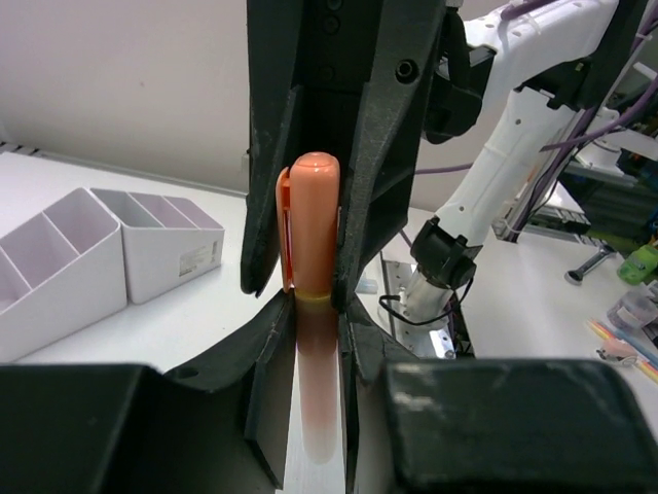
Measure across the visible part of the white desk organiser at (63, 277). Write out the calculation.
Real span ≈ 13.4 cm
Opposite edges: (26, 222), (77, 329)
Span in pixels = √((77 - 26)² + (329 - 222)²) = 119 px
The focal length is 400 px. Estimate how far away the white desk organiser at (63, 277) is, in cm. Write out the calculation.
Depth = focal length × real span / span in pixels = 400 × 13.4 / 119 = 45.0 cm
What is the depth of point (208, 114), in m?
0.756
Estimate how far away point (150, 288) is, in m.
0.526
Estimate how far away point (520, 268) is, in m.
0.807
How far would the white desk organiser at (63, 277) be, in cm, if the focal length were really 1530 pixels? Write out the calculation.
Depth = focal length × real span / span in pixels = 1530 × 13.4 / 119 = 172.3 cm
